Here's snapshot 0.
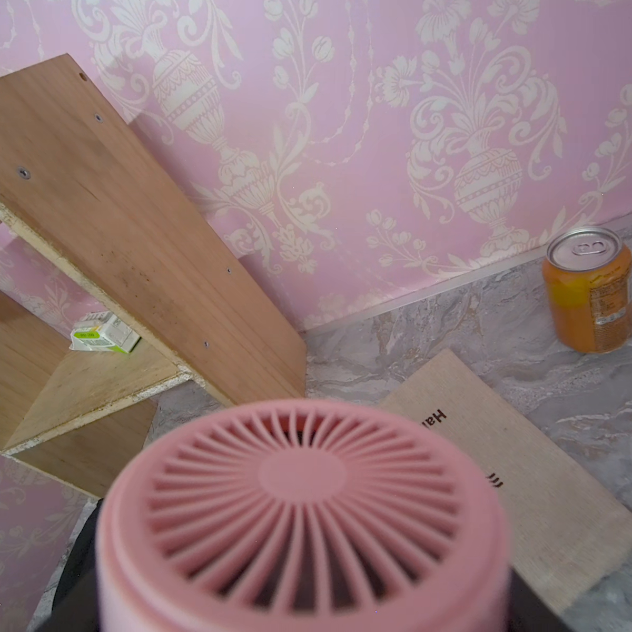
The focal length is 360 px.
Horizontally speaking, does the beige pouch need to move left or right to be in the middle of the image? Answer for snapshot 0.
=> left
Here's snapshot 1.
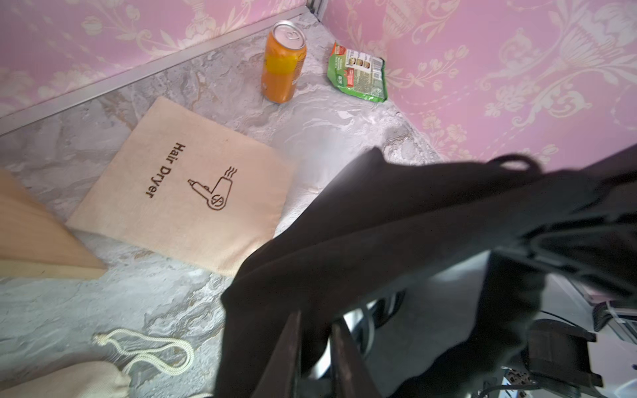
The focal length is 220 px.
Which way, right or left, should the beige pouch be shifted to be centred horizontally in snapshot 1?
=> right
